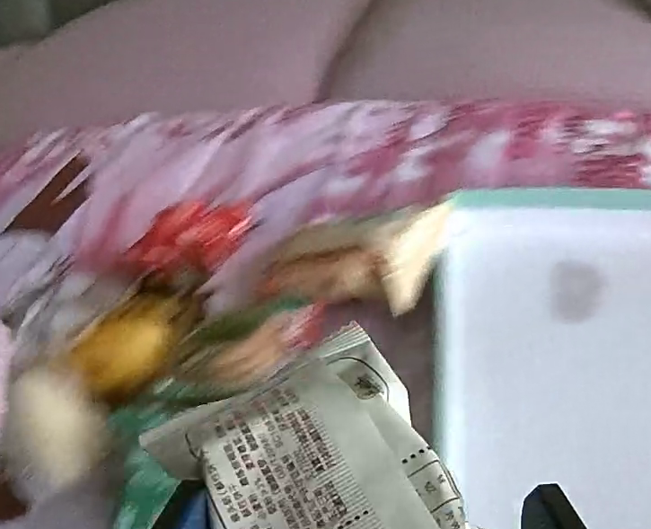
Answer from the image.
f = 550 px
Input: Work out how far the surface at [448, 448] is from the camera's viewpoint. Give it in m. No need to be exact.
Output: I'd estimate 0.21 m.
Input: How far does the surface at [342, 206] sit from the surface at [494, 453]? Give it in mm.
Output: The distance is about 192 mm.
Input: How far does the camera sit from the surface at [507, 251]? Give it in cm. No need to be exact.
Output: Close to 30 cm.
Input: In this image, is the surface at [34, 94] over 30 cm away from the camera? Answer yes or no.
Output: yes
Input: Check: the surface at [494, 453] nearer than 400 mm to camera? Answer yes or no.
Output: yes
